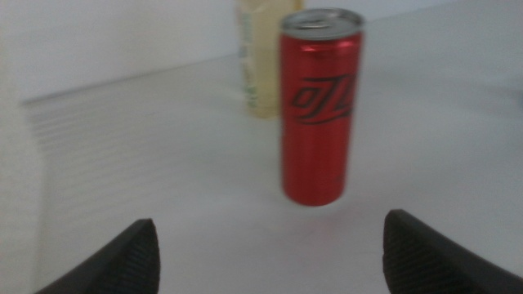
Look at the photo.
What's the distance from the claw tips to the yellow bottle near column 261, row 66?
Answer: About 29.3 centimetres
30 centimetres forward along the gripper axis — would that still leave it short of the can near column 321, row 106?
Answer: Nope
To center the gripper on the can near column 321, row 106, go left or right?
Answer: Right
